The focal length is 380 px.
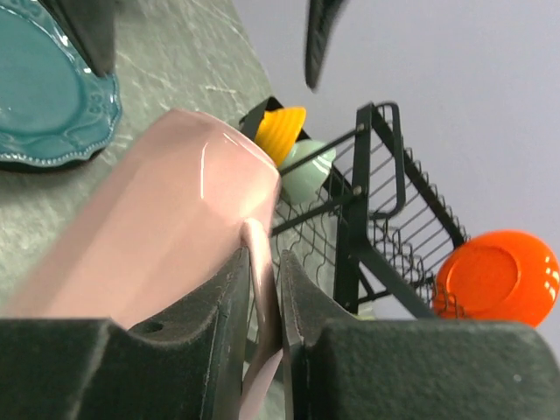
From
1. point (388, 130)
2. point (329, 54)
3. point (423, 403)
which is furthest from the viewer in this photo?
point (329, 54)

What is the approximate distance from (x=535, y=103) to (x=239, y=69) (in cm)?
51.3

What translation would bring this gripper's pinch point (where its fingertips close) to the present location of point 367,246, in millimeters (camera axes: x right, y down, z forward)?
(71, 9, 135)

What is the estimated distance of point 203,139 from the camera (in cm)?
15.7

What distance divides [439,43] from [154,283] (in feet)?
2.22

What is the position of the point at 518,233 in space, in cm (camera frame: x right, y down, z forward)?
(28.3, 2.8, 44.8)

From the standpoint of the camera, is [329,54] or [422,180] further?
[329,54]

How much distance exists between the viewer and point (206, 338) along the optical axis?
0.06 metres

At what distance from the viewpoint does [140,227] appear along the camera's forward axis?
0.472ft

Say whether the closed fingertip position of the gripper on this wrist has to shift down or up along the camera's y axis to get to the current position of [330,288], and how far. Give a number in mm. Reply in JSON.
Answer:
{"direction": "down", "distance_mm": 117}

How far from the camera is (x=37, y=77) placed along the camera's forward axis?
0.35m

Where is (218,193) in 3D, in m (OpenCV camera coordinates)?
(-0.025, -0.007, 0.153)

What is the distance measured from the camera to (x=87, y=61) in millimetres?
157

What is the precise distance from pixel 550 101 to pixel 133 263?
68.5cm

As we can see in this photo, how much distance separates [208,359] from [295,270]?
55 millimetres

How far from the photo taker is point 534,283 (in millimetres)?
395

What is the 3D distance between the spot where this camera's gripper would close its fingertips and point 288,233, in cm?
47.1

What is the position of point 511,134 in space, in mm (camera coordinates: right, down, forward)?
(383, -125, 624)

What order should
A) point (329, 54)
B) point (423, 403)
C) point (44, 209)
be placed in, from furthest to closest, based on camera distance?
1. point (329, 54)
2. point (44, 209)
3. point (423, 403)

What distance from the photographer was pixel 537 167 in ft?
2.02

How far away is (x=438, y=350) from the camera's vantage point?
0.03m

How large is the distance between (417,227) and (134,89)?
54.5 cm

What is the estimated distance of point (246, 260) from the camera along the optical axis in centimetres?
12.8

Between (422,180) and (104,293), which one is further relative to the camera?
(422,180)

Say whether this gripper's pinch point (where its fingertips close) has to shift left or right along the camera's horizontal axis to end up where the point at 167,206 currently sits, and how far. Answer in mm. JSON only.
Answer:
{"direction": "left", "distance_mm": 38}

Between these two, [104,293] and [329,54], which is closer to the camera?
[104,293]

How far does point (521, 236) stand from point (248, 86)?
20.58 inches
